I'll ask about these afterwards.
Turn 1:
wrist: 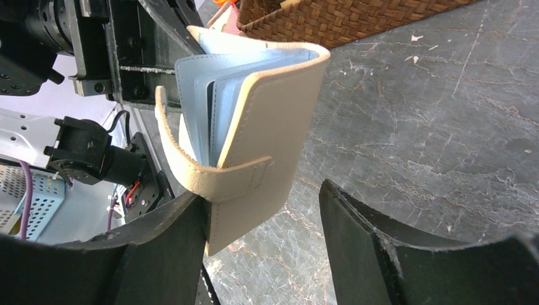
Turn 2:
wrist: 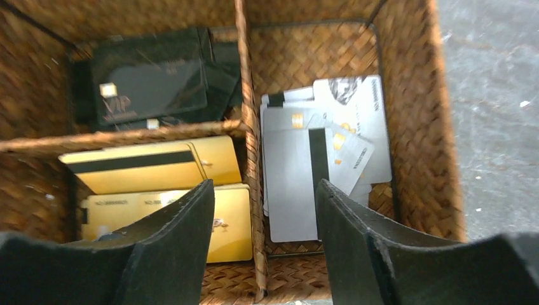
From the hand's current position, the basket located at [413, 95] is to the right.
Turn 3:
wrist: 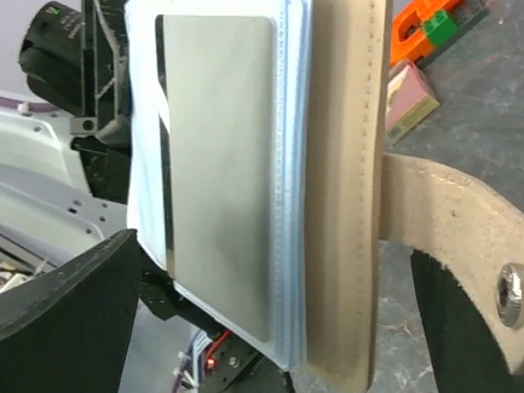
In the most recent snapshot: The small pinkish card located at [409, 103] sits 42 cm from the gripper's fingertips.
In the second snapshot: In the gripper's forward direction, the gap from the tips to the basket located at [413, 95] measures 6 cm.
